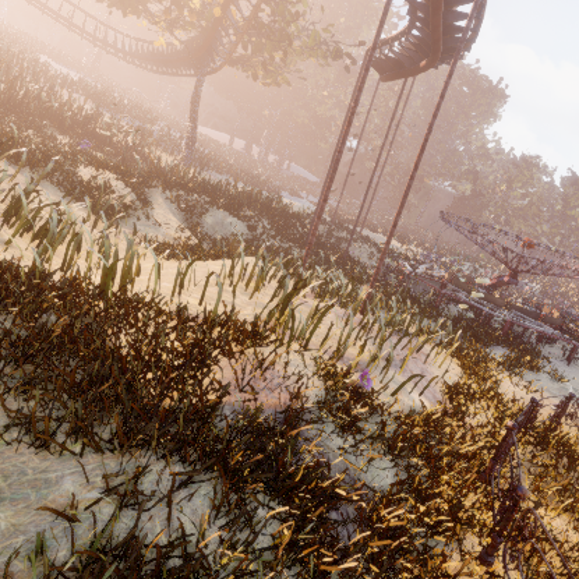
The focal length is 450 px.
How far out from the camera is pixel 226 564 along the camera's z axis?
136 inches

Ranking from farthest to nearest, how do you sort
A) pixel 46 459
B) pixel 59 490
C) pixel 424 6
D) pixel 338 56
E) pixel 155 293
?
1. pixel 338 56
2. pixel 424 6
3. pixel 155 293
4. pixel 46 459
5. pixel 59 490

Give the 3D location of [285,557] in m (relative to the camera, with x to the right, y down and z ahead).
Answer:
(-0.02, 2.43, 3.90)

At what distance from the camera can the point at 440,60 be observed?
53.7 feet

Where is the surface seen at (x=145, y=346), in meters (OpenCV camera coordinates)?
(-1.84, 0.78, 6.14)

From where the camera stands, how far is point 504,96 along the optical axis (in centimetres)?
6816

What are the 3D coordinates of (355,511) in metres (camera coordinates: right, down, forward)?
(0.84, 2.80, 5.36)

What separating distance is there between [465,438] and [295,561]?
15.9 feet

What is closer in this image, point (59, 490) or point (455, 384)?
point (59, 490)

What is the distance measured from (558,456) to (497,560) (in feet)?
11.0

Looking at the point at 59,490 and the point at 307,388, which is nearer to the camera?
the point at 59,490

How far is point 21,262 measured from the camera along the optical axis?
8.36 m

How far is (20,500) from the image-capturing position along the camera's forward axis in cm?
362

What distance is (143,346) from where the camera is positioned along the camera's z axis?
20.0ft

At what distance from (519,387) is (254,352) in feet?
30.6

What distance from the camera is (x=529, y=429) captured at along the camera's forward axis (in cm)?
869

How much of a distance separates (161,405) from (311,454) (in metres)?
1.96

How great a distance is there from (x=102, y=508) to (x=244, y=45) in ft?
99.7

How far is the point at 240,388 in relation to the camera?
5911mm

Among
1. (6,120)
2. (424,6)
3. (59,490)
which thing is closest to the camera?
(59,490)

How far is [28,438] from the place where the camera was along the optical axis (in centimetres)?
449

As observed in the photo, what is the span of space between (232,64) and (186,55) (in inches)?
120

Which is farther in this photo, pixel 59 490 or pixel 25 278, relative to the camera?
pixel 25 278
